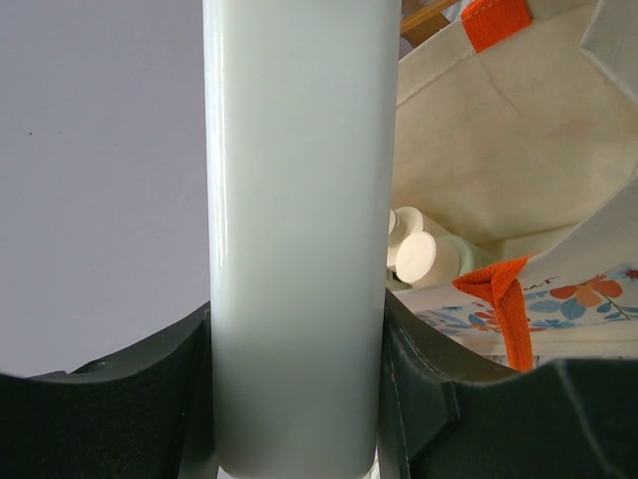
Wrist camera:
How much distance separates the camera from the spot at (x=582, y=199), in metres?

The z-distance from the camera to the spot at (x=582, y=199) is 0.358 m.

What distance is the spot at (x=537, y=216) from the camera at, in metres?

The depth of the spot at (x=537, y=216) is 0.396 m.

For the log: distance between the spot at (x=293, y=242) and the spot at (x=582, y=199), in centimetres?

A string stretched from the spot at (x=293, y=242) to the spot at (x=582, y=199) would measure 36.4 cm.

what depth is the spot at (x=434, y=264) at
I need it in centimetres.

The camera is separated from the spot at (x=434, y=264) by 32.2 cm.

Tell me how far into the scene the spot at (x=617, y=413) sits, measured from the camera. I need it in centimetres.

From the lens, the spot at (x=617, y=413) is about 3.1 cm away.

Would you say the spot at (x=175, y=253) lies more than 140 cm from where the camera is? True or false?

false

